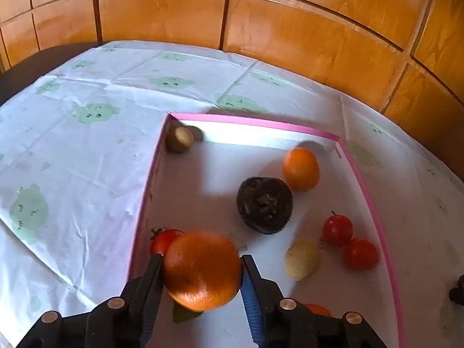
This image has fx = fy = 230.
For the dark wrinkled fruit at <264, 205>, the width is 0.042 metres.
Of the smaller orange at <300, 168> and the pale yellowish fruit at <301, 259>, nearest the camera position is the pale yellowish fruit.
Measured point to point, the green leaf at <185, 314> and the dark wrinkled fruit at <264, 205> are 0.090 metres apart.
